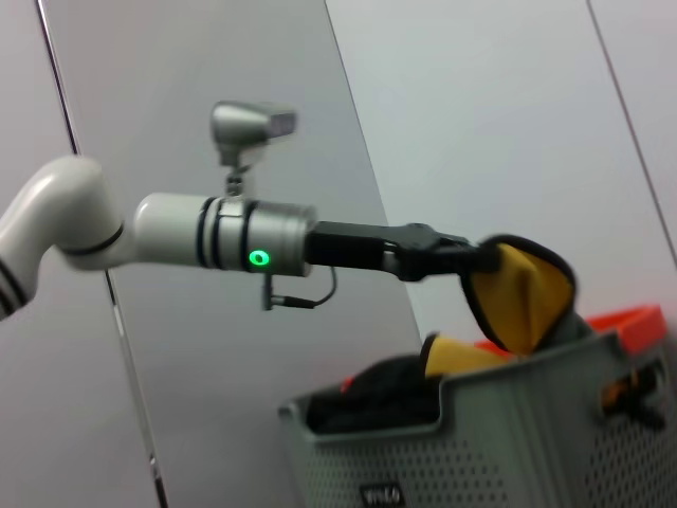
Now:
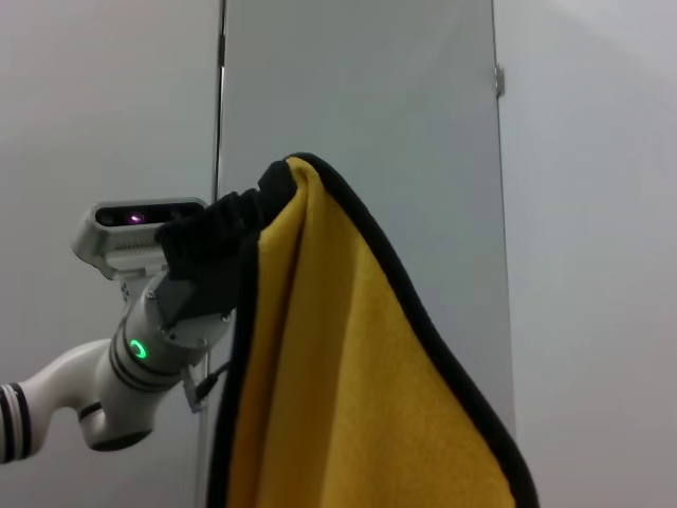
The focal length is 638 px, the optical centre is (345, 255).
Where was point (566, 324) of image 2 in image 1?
[420, 169]
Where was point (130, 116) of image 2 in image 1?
out of view
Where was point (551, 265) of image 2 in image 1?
[397, 121]
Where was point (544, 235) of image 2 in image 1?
[385, 96]
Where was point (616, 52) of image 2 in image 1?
out of view
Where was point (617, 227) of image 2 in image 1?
[444, 71]
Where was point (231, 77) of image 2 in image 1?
out of view
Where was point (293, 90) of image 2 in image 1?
out of view
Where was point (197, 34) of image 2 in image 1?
out of view
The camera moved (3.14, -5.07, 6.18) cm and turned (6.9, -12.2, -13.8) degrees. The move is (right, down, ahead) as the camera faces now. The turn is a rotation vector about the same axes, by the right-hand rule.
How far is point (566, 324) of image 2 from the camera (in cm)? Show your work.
Same point in image 1: (420, 169)
Lens distortion: small
Corrected for the turn = (420, 169) rotated by (-6.9, 12.2, 13.8) degrees = (571, 282)
Parallax in y = 282 - 324 = -42 px
Pixels from centre = 282 - 255 = 27 px
Depth = (focal length * move down - pixels from centre * move ahead) / parallax = (638 * (-5.07) - 27 * 6.18) / (-42) = (-3234.66 - 166.86) / (-42) = -3401.52 / (-42) = 81.0 cm
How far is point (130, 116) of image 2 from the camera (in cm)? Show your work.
Same point in image 1: out of view, so can't triangulate
Estimated depth ~ 77.5 cm
